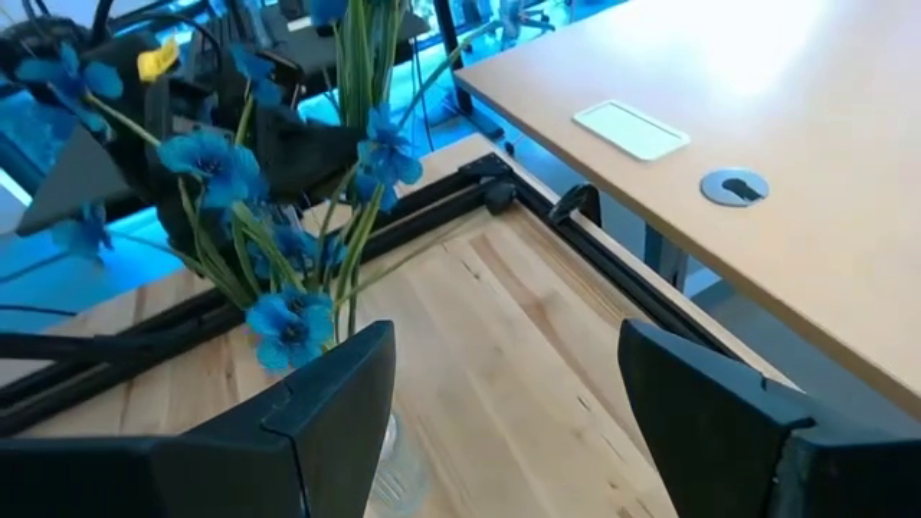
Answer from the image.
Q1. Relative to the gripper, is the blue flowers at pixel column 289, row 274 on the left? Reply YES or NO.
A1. YES

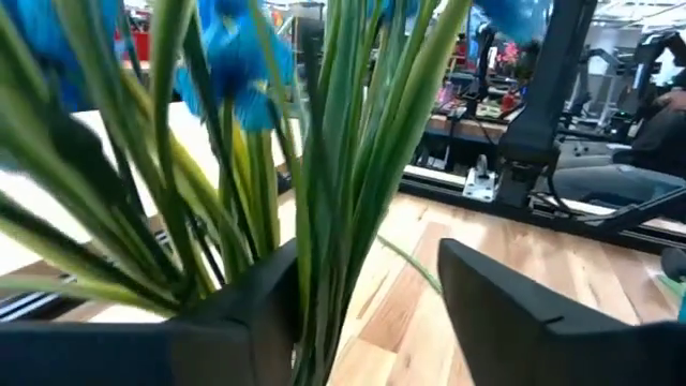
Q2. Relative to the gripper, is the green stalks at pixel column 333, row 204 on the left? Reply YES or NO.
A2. YES

